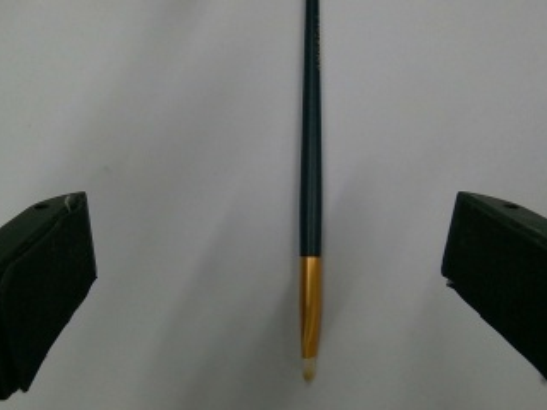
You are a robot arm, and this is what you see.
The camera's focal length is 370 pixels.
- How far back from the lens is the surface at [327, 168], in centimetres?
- 14.6 cm
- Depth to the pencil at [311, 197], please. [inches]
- 5.5 in
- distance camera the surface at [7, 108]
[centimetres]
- 14.6 cm
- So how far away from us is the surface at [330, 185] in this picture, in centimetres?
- 14.5 cm
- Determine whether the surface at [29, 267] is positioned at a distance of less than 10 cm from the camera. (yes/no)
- yes
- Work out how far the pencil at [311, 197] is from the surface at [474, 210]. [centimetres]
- 7.0 cm
